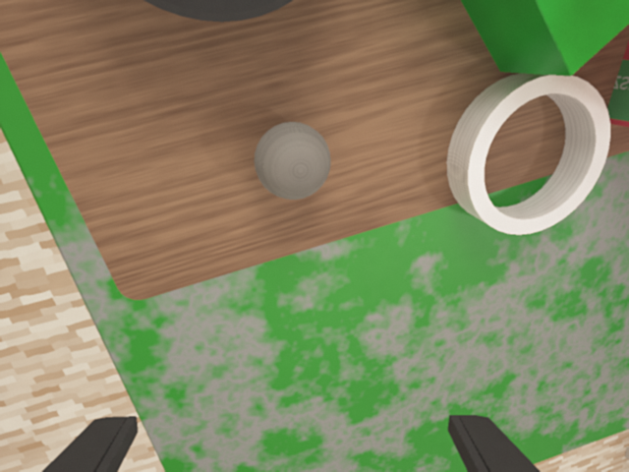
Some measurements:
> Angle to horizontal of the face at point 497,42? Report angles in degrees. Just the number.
90
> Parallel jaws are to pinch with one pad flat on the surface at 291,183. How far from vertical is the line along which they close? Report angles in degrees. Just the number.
24
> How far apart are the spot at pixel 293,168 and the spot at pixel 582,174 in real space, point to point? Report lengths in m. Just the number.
0.19
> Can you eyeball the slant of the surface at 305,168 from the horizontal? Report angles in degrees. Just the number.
7
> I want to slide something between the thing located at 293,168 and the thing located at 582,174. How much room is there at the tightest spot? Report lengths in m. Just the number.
0.08
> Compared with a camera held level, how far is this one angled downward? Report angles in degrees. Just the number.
63
